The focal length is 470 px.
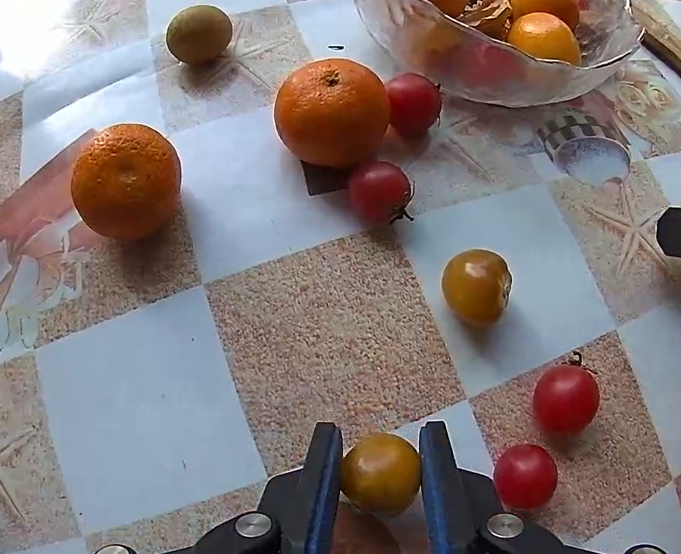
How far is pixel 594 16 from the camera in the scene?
0.175 meters

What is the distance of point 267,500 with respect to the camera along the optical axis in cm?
8.8

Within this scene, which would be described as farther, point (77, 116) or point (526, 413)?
point (77, 116)

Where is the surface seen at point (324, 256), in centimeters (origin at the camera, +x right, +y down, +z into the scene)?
(-0.5, -0.7, 15.2)

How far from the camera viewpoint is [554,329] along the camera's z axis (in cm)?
14.9

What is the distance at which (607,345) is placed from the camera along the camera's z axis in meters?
0.148

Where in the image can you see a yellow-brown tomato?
(381, 473)

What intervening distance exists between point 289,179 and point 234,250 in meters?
0.032

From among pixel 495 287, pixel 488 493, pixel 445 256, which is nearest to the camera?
pixel 488 493

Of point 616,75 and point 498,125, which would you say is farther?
point 616,75

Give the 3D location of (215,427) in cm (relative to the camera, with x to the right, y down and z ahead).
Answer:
(-3.8, 4.4, 13.1)

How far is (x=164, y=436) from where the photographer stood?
0.129 metres

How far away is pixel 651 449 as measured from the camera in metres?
0.135

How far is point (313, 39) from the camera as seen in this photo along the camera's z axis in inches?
7.40

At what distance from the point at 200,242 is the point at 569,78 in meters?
0.140

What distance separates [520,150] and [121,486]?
0.618ft

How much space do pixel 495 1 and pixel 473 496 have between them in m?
0.190

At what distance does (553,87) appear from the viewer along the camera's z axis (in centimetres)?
14.7
